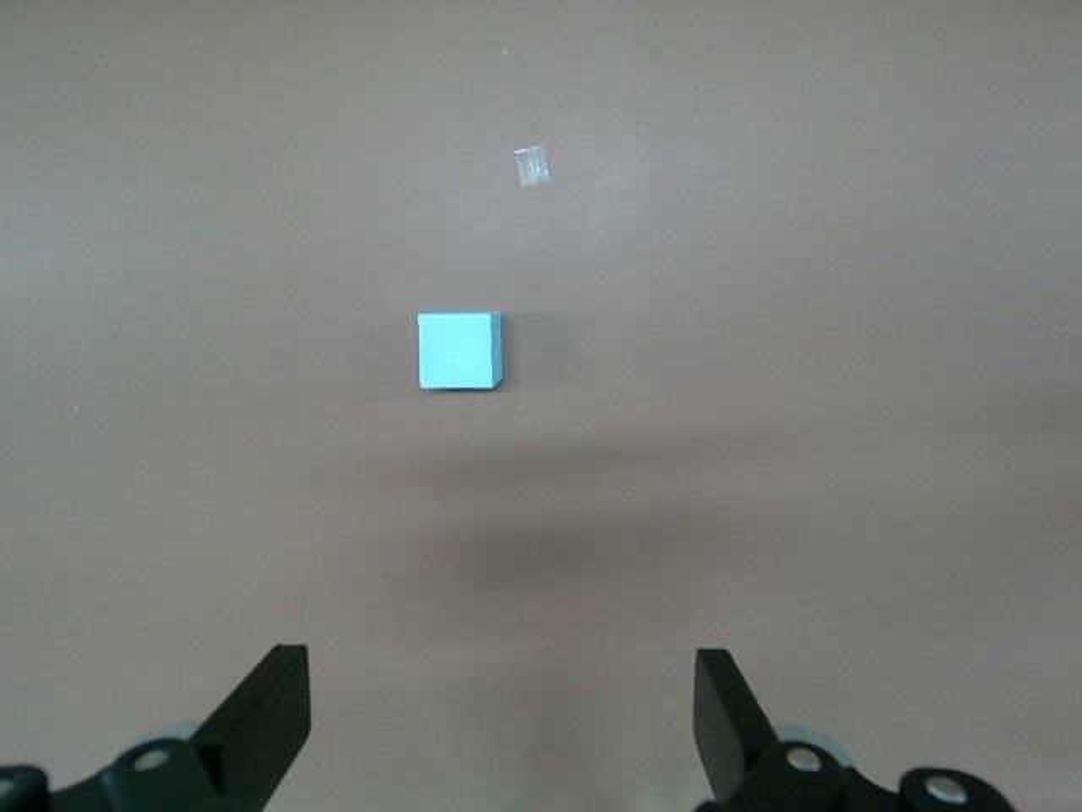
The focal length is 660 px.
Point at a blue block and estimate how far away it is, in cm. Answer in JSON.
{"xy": [460, 342], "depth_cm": 54.0}
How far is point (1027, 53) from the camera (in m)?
0.515
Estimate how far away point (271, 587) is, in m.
0.641
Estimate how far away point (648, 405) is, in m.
0.588
